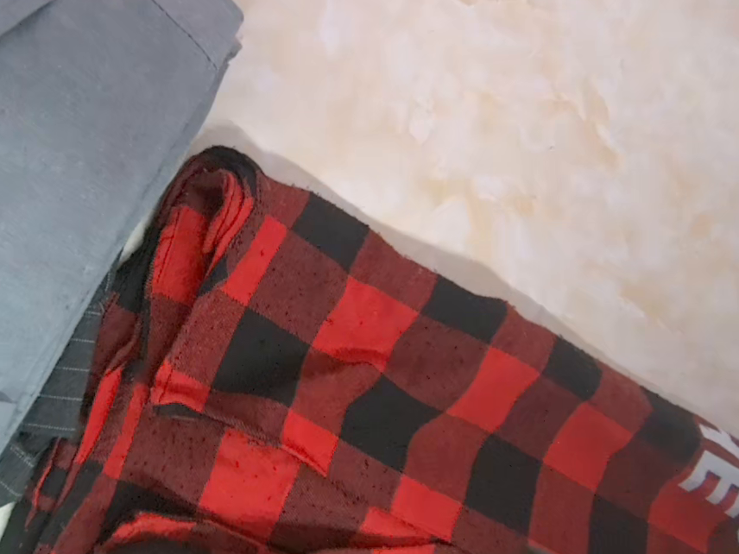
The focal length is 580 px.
The real-world distance between pixel x=558, y=102 and pixel x=276, y=101 is approximately 17 cm.
The real-world distance between pixel x=594, y=539 and pixel x=308, y=248 is approximately 22 cm.
The real-world distance between pixel x=148, y=489 and pixel x=160, y=351 is approximately 6 cm.
The estimated depth of pixel x=558, y=102 from the camera is 36 cm.
Relative to the camera, pixel x=276, y=101 sits at a depth of 28 cm.
Between pixel x=308, y=248 and pixel x=594, y=539, the one that comes first in depth is pixel x=308, y=248.
